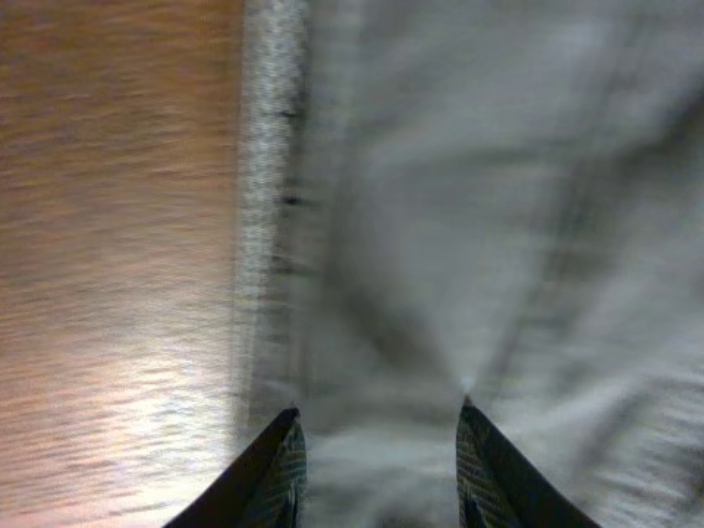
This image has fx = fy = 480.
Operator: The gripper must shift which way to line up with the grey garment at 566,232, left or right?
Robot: right
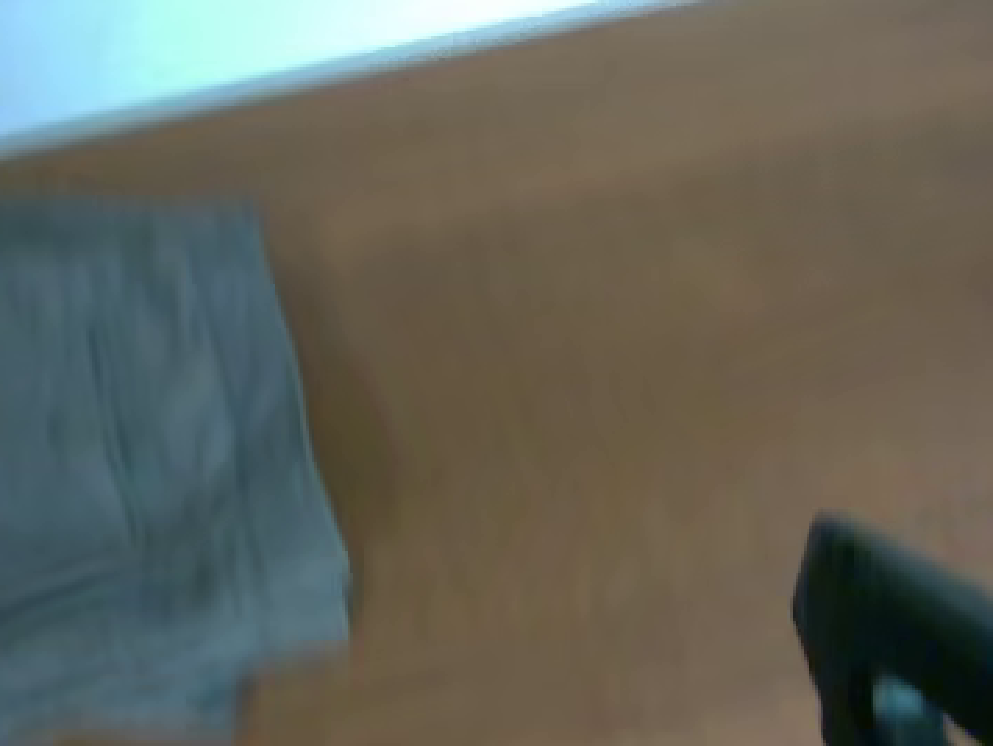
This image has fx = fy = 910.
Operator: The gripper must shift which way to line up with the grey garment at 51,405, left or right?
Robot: left
